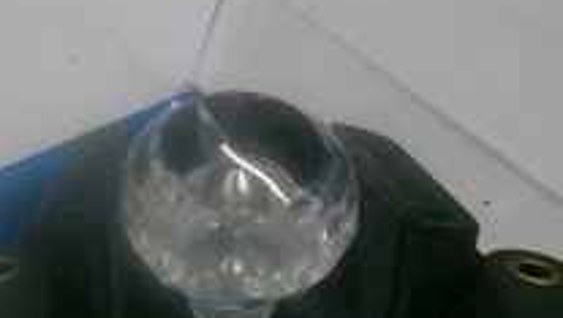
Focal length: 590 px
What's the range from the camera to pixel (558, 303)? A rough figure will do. 3 inches
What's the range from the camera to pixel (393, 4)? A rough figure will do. 10 inches
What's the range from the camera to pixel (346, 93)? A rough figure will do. 9 inches
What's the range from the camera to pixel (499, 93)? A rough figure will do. 9 inches
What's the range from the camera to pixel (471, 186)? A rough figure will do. 8 inches
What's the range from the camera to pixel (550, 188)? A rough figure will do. 8 inches
